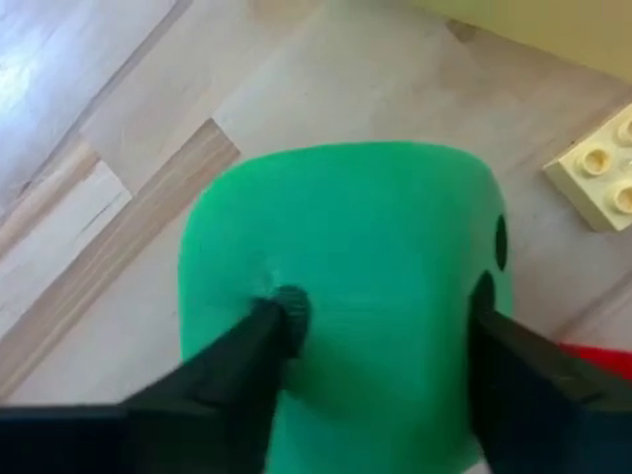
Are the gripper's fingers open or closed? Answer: open
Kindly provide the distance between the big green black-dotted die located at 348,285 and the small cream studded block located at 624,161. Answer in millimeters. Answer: roughly 102 mm
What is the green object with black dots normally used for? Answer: rolling numbers in games
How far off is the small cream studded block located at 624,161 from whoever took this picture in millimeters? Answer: Depth: 126 mm.
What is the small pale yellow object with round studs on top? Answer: a toy building block
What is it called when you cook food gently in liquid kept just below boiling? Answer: simmering
